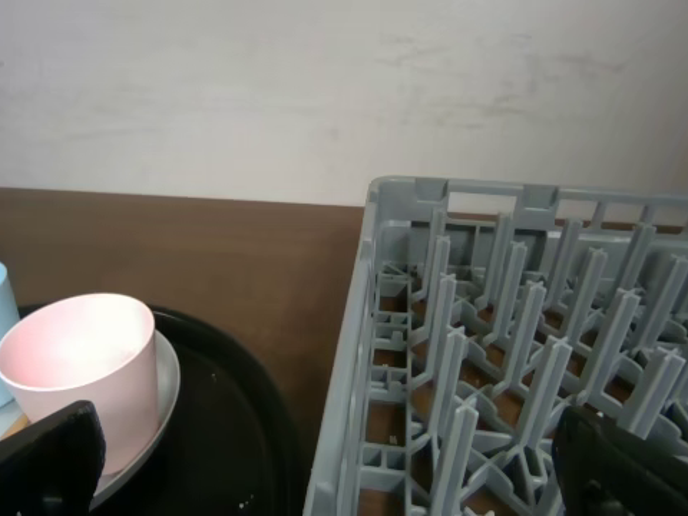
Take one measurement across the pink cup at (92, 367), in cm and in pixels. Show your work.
Actual size ≈ 9.5 cm
Endpoints: (36, 311), (155, 430)
Size in the image = √((155 − 36)² + (430 − 311)²) = 168 px
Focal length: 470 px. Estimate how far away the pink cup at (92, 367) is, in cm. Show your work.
Distance = focal length × actual size / size in the image = 470 × 9.5 / 168 = 26.6 cm
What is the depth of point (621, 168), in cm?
55.8
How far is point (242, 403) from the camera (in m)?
0.314
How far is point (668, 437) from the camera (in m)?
0.278
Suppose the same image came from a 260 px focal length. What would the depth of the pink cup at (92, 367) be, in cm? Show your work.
Distance = focal length × actual size / size in the image = 260 × 9.5 / 168 = 14.7 cm
